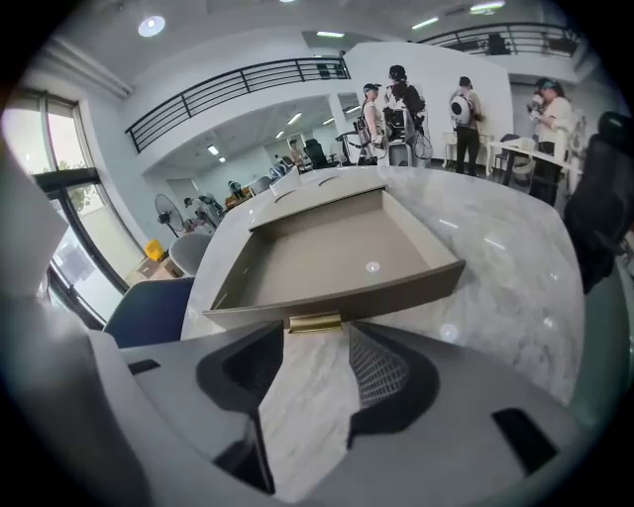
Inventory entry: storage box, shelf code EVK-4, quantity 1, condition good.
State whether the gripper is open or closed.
Open
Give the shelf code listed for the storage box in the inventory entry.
The shelf code for the storage box is EVK-4.
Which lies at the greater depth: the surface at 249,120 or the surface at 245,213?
The surface at 249,120.
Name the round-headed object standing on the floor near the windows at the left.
A standing fan
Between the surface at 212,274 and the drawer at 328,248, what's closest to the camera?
The drawer at 328,248.
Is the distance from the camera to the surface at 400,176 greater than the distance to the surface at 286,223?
Yes.
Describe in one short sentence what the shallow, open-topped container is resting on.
The container is on a white marbled table.
